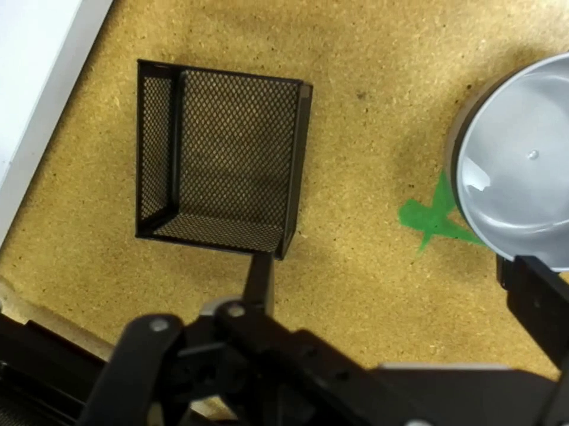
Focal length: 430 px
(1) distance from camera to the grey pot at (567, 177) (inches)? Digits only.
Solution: 11.2
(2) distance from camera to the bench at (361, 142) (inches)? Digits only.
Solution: 12.0
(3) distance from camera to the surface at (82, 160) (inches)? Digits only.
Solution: 13.6
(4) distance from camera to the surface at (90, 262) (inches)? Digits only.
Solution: 14.4
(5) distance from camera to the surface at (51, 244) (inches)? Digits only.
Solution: 14.5
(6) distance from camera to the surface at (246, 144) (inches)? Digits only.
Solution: 12.6
